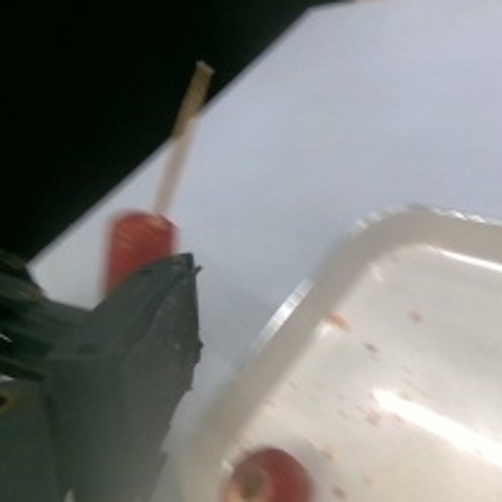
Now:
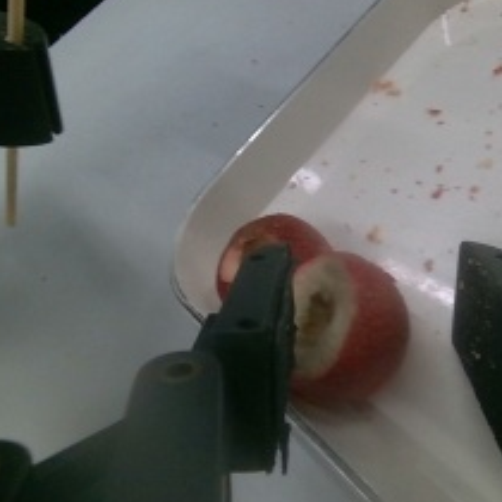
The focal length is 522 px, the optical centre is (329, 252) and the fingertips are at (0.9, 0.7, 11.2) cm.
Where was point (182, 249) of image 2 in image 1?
[187, 471]
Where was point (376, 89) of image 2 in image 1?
[332, 322]
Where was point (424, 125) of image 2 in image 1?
[362, 357]
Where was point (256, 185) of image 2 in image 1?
[246, 406]
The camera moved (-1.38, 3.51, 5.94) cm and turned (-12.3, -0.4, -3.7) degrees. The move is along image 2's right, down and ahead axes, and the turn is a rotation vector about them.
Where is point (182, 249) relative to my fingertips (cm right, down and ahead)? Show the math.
Same point in image 1: (187, 471)
Lens distortion: small
Without the rotation = (187, 471) rotated by (12.3, 0.4, 3.7) degrees = (190, 340)
Disparity in y = 340 − 249 = 91 px
Pixels from centre = 340 − 252 = 88 px
Depth = (focal length × move down − pixels from centre × move ahead) ÷ disparity = (522 × 3.51 − 88 × 5.94) ÷ 91 = (1832.22 − 522.72) ÷ 91 = 1309.5 ÷ 91 = 14.4 cm
Right of the camera = (x − centre x) × depth ÷ focal length = (182 − 329) × 14.4 ÷ 522 = -4.1 cm
Down from the camera = (y − centre y) × depth ÷ focal length = (249 − 252) × 14.4 ÷ 522 = -0.1 cm
Offset = (right, down, depth) − fingertips = (-4.1, -0.1, 14.4) − (0.9, 0.7, 11.2) = (-5.0, -0.8, 3.2) cm
Between the fingers? no
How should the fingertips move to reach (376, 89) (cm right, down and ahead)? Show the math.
Same point in image 1: (332, 322)
Lens distortion: small
Without the rotation = (332, 322) rotated by (12.3, 0.4, 3.7) degrees = (335, 210)
Disparity in y = 210 − 89 = 121 px
Pixels from centre = 210 − 252 = -42 px
Depth = (focal length × move down − pixels from centre × move ahead) ÷ disparity = (522 × 3.51 − (-42) × 5.94) ÷ 121 = (1832.22 − (-249.48)) ÷ 121 = 2081.7 ÷ 121 = 17.2 cm
Right of the camera = (x − centre x) × depth ÷ focal length = (376 − 329) × 17.2 ÷ 522 = 1.5 cm
Down from the camera = (y − centre y) × depth ÷ focal length = (89 − 252) × 17.2 ÷ 522 = -5.4 cm
Offset = (right, down, depth) − fingertips = (1.5, -5.4, 17.2) − (0.9, 0.7, 11.2) = (0.6, -6.1, 6.0) cm
Between the fingers? no
